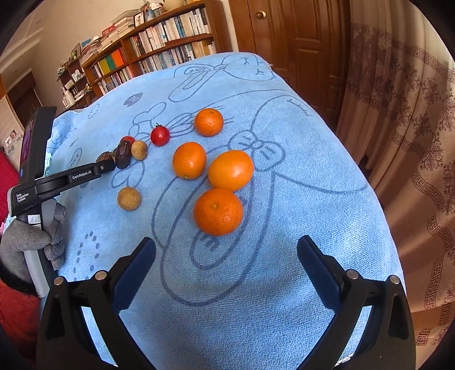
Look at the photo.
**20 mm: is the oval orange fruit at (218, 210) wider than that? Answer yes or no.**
yes

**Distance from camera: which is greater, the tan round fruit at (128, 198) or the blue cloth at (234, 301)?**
the tan round fruit

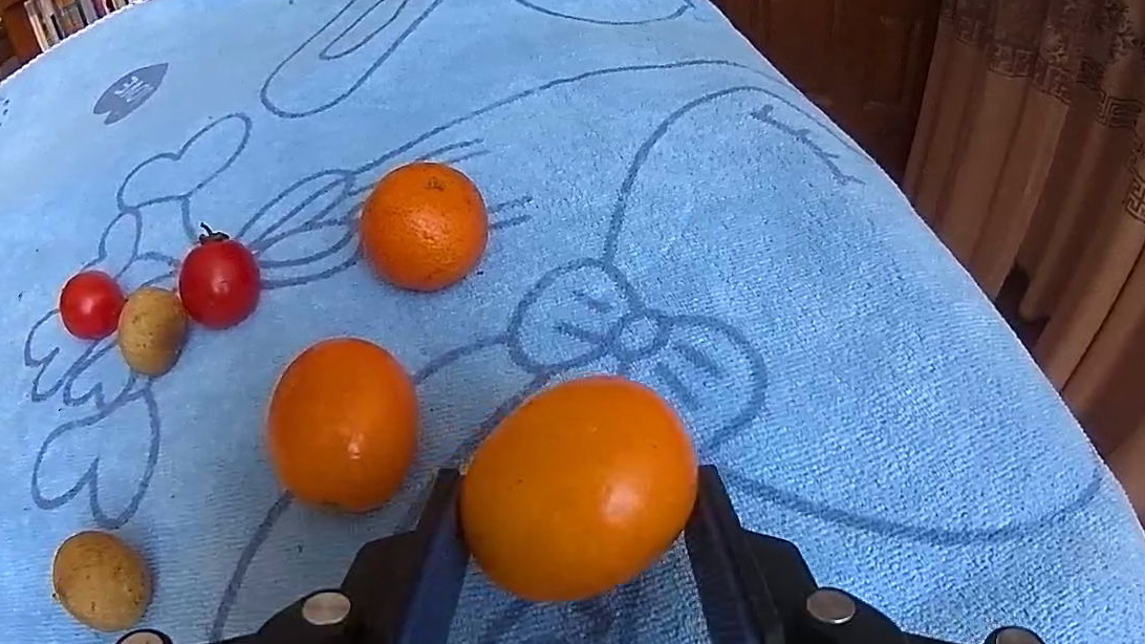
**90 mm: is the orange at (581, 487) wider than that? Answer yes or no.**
no

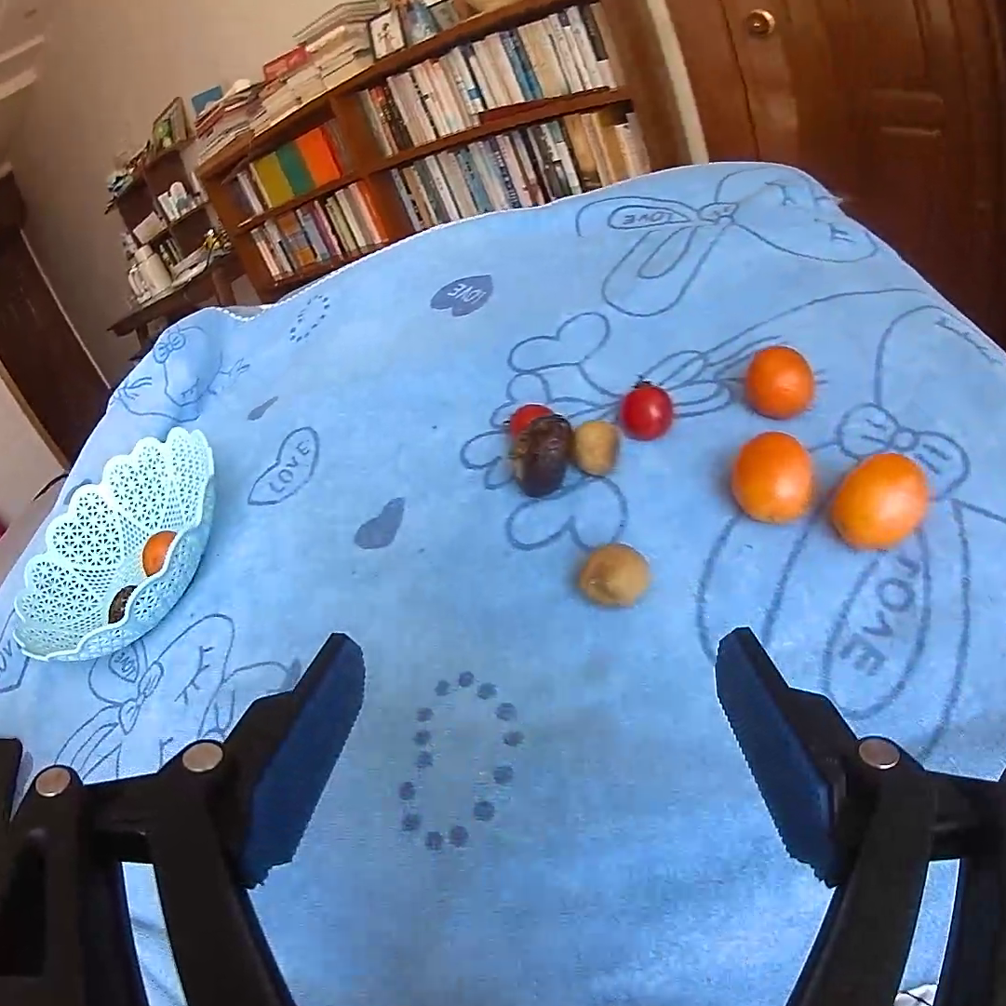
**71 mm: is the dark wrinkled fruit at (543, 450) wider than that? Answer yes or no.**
no

